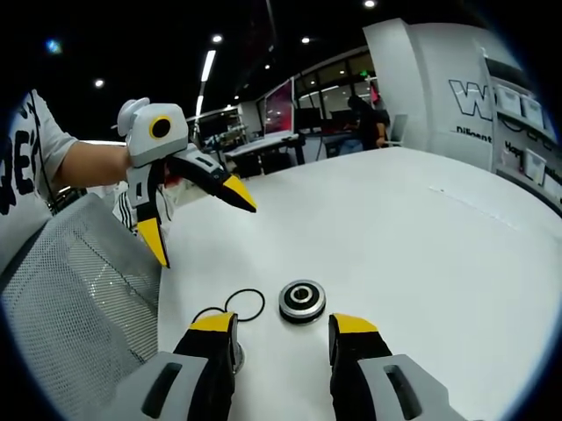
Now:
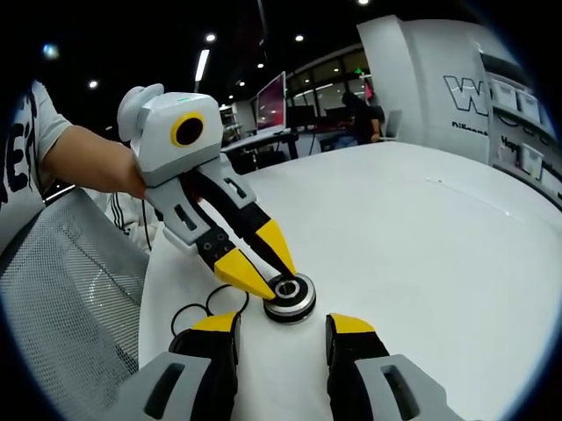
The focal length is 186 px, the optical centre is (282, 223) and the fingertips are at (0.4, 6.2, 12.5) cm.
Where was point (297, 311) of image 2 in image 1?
[310, 313]
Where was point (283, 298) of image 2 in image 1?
[297, 302]
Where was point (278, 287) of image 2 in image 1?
[293, 292]
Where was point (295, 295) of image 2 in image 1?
[308, 300]
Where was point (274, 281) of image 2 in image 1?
[289, 287]
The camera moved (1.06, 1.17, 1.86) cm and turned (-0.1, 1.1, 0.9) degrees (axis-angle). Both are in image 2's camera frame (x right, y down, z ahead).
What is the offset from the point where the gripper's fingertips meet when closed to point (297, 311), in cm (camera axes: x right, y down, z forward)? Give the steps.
Match in image 1: (310, 313)
Lens distortion: too large to triangulate
Depth by eye ≈ 12.3 cm
Right of the camera ≈ 1.1 cm
Down from the camera ≈ 6.3 cm
From the fingertips = (right, down, depth) − fingertips = (1.1, 6.3, 12.3) − (0.4, 6.2, 12.5) = (0.7, 0.1, -0.2) cm
Is that point where the fingertips would close? yes
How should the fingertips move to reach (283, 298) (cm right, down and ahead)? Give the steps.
Match in image 1: (297, 302)
Lens distortion: too large to triangulate
Depth by eye ≈ 13.1 cm
Right of the camera ≈ 0.0 cm
Down from the camera ≈ 5.6 cm
From the fingertips = (right, down, depth) − fingertips = (0.0, 5.6, 13.1) − (0.4, 6.2, 12.5) = (-0.4, -0.6, 0.6) cm
Is that point where the fingertips would close? maybe
